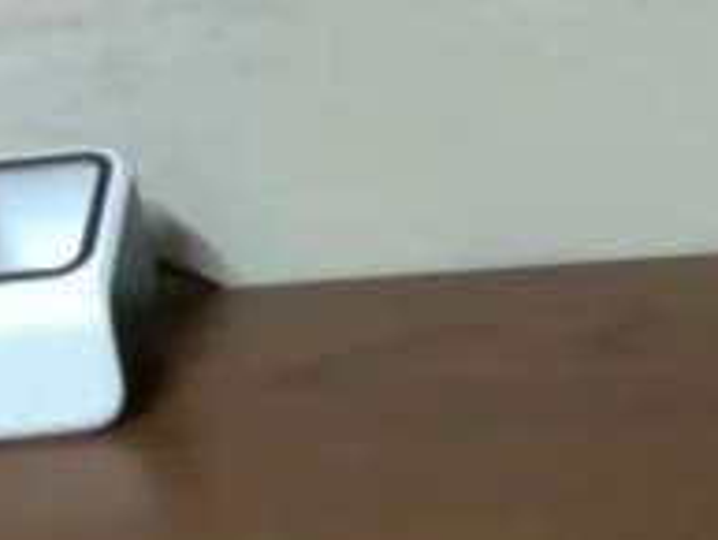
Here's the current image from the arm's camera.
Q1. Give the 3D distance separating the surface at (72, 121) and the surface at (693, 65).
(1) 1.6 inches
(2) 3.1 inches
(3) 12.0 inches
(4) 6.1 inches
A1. 3

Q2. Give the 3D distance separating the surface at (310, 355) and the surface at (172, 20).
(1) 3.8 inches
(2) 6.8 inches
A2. 2

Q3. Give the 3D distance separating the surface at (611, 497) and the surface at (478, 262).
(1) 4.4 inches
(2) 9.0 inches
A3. 2

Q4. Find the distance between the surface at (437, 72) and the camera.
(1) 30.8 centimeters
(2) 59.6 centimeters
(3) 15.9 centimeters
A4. 2

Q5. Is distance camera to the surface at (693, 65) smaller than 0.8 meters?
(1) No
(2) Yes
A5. 2

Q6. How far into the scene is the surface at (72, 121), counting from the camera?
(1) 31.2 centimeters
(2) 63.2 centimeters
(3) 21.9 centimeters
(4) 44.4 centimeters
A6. 2

